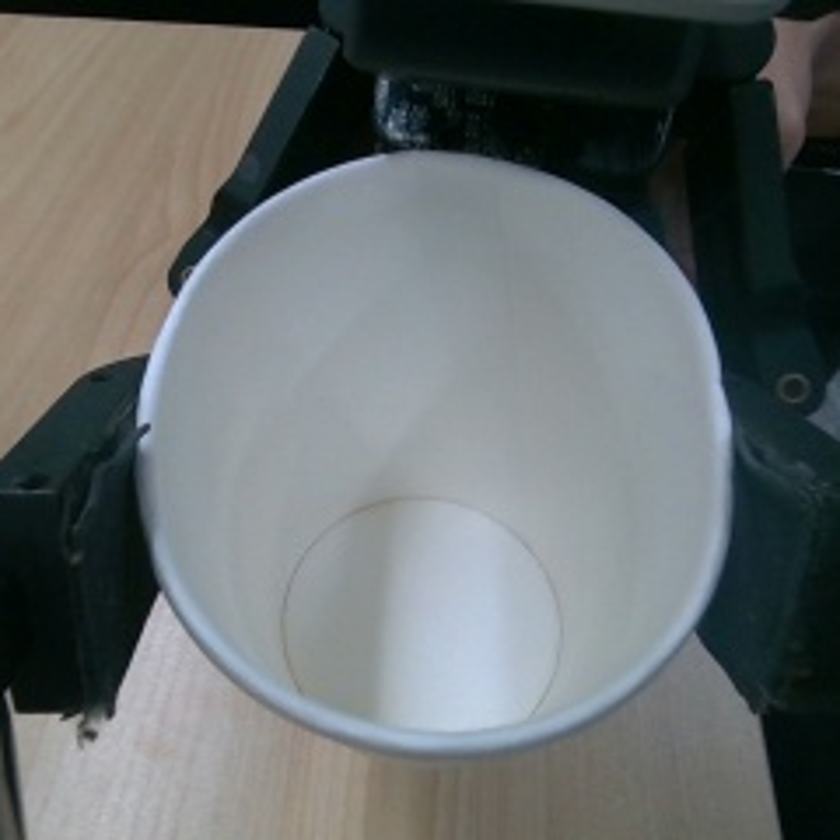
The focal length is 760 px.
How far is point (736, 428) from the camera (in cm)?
8.8
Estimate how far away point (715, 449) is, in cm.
8.8
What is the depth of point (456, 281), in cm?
11.9
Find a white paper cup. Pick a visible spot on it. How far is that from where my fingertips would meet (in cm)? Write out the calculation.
Where the fingertips would meet: pixel (428, 433), depth: about 11.2 cm
White paper cup: pixel (435, 446), depth: about 14.8 cm
Forward = object depth - fingertip depth = 14.8 - 11.2 = 3.6 cm
Right of the fingertips: about 0.5 cm
Down from the fingertips: about 0.3 cm
Straight-line distance = sqrt(forward^2 + right^2 + down^2) = sqrt(3.6^2 + 0.5^2 + 0.3^2) = 3.6 cm
